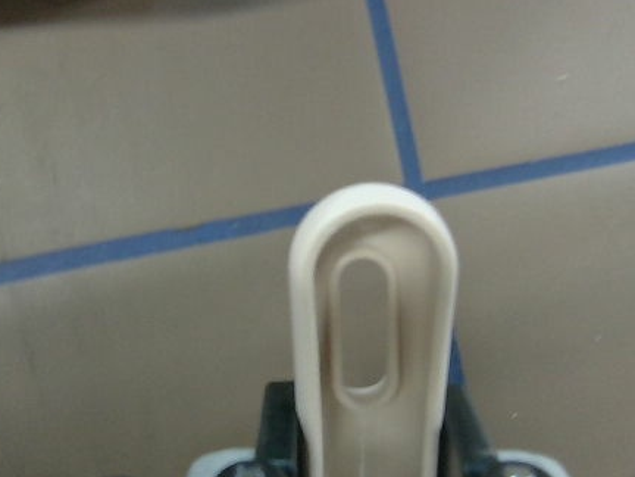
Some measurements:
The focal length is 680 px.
Pixel (499,473) is how far from the camera? Answer: 10.8 cm
what is distance of pixel (62,329) to the camera Answer: 29.2 cm
Let me know the depth of pixel (601,214). Answer: 35.3 cm
Work out how far pixel (318,111) is from the camera's viewpoint. Answer: 32.3 cm
Has pixel (231,200) got more than 80 cm of space between it and the camera? Reply YES or NO. Answer: NO
Find the distance between pixel (622,284) and the camera. Answer: 35.1 cm
